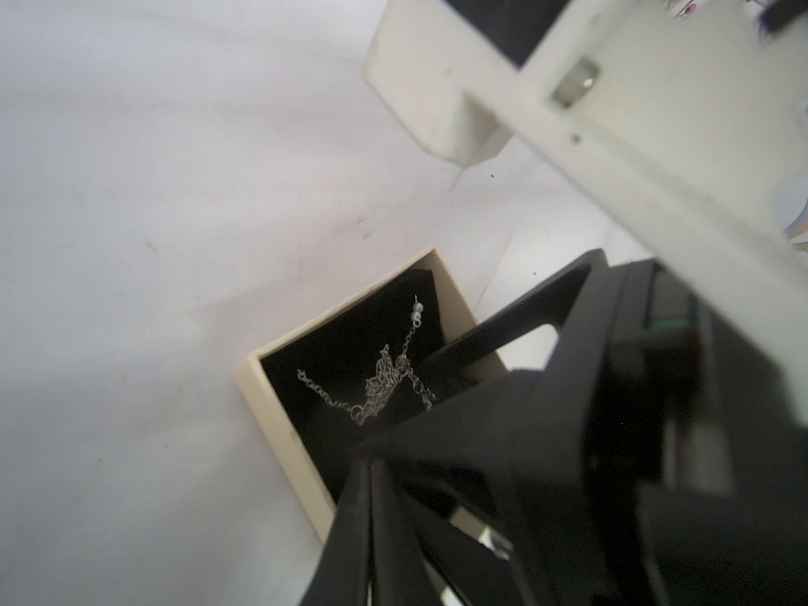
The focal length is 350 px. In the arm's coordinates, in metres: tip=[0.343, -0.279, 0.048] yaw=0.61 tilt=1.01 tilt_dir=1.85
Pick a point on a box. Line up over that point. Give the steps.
Box: at (309, 495)
Going straight down, the gripper lands at: (373, 482)
Error right in the picture: about -0.009 m
Error up in the picture: about -0.004 m
Picture right, in the arm's axes = (cos(yaw), sin(yaw)) = (cos(0.61), sin(0.61)) = (0.820, 0.573)
Picture up, in the arm's axes = (-sin(yaw), cos(yaw)) = (-0.573, 0.820)
Move = error right * picture right + error up * picture up = -0.009 * (0.820, 0.573) + (-0.004) * (-0.573, 0.820) = (-0.005, -0.008) m
New position = tip + move = (0.343, -0.279) + (-0.005, -0.008) = (0.338, -0.287) m
Distance to move = sqrt((-0.005)^2 + (-0.008)^2) = 0.009 m
Already lined up (within 0.02 m)? 0.009 < 0.02, so yes
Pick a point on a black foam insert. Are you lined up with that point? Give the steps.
Black foam insert: at (337, 357)
Going straight down, the gripper lands at: (373, 482)
Error right in the picture: about -0.006 m
Error up in the picture: about 0.035 m
Picture right, in the arm's axes = (cos(yaw), sin(yaw)) = (cos(0.61), sin(0.61)) = (0.820, 0.573)
Picture up, in the arm's axes = (-sin(yaw), cos(yaw)) = (-0.573, 0.820)
Move = error right * picture right + error up * picture up = -0.006 * (0.820, 0.573) + 0.035 * (-0.573, 0.820) = (-0.025, 0.025) m
New position = tip + move = (0.343, -0.279) + (-0.025, 0.025) = (0.318, -0.254) m
Distance to move = sqrt((-0.025)^2 + 0.025^2) = 0.035 m
Lined up (within 0.02 m)? 0.035 >= 0.02, so no
